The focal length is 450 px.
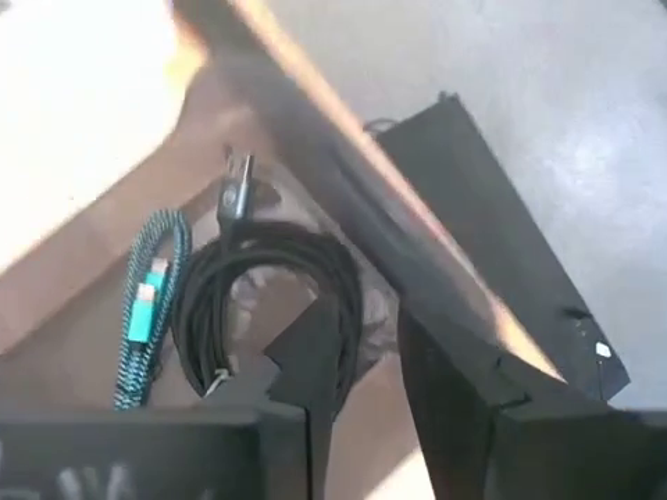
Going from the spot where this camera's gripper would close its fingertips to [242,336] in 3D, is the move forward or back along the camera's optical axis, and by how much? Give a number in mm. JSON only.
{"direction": "forward", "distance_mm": 103}

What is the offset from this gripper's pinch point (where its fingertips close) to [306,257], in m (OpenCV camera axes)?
(-0.018, -0.015, 0.095)

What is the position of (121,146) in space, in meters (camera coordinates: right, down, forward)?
(-0.105, -0.051, 0.218)

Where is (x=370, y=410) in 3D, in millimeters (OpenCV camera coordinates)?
(17, 77, 218)

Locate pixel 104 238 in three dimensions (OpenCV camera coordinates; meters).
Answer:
(-0.110, -0.006, 0.212)

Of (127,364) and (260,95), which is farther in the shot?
(260,95)

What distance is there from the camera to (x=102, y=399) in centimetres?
20.3

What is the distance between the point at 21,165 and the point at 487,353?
0.230 metres

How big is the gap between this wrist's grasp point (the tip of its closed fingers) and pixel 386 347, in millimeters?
117

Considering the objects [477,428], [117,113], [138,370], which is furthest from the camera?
[117,113]

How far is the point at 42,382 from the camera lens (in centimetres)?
20.1

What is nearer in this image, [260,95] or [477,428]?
[477,428]

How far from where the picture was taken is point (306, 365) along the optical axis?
7.2 centimetres

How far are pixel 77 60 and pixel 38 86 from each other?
23mm

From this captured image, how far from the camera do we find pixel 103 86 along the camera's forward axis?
220mm

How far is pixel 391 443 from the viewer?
0.217 meters

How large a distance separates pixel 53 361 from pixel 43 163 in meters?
0.096

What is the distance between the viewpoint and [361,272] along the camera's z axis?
0.223 metres

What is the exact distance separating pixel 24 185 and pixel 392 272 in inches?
7.14

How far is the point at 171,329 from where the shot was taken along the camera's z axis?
8.17 inches

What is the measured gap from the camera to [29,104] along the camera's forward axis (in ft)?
0.703

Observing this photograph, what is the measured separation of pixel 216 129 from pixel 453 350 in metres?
0.184

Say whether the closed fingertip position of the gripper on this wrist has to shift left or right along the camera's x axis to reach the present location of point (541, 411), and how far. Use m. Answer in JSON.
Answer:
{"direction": "right", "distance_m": 0.021}

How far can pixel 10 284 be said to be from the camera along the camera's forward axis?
0.204 meters

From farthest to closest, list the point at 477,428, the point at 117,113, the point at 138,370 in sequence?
the point at 117,113 > the point at 138,370 > the point at 477,428

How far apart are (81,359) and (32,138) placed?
110 mm
